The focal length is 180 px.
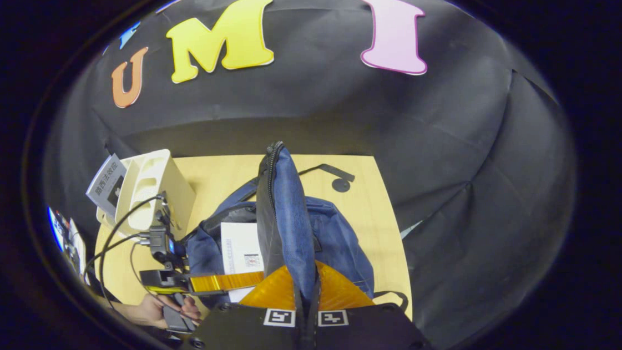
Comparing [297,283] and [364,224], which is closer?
[297,283]

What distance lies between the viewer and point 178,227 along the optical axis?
378mm

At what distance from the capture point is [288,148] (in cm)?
61.2

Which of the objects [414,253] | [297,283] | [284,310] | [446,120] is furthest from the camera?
[414,253]

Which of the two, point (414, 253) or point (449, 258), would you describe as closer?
point (449, 258)

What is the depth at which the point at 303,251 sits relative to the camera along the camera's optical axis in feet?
0.353

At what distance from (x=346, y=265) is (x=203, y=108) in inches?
24.41

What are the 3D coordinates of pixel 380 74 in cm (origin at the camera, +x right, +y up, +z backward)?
(17.6, 29.4, -37.5)

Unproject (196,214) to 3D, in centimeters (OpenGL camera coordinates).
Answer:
(-33.8, -12.3, -45.0)

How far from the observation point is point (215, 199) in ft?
1.623

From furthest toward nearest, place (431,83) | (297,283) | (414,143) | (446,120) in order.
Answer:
(414,143)
(446,120)
(431,83)
(297,283)

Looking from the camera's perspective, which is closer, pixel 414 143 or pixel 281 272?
pixel 281 272

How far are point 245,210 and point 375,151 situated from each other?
1.571 ft

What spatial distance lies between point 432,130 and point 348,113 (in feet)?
0.912

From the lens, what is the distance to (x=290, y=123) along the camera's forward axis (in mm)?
517

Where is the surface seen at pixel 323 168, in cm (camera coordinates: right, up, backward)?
(4.2, 2.6, -59.1)

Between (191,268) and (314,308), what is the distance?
1.314 ft

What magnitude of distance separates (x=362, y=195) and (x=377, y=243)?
0.169m

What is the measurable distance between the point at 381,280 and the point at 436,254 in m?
0.586

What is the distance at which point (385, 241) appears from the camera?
1.350 ft

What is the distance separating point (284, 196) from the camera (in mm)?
124

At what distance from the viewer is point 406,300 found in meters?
0.282

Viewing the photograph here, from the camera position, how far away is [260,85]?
1.394 ft
